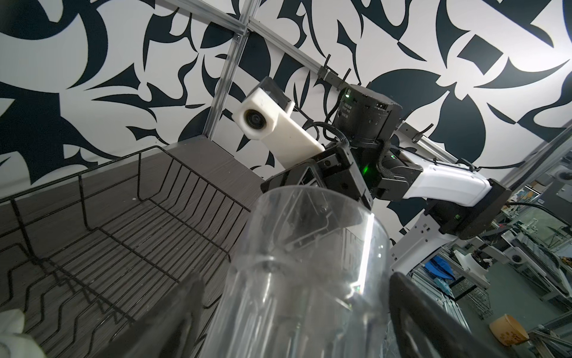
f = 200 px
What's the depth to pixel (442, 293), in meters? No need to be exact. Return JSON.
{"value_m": 0.87}
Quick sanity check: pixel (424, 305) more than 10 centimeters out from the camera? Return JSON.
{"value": false}
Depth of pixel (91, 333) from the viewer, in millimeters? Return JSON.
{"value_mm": 288}
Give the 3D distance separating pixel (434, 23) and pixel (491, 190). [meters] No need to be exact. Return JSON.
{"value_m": 0.48}
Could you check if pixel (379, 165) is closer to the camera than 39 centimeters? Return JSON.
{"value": true}
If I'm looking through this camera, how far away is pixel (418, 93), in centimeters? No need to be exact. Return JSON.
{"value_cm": 63}
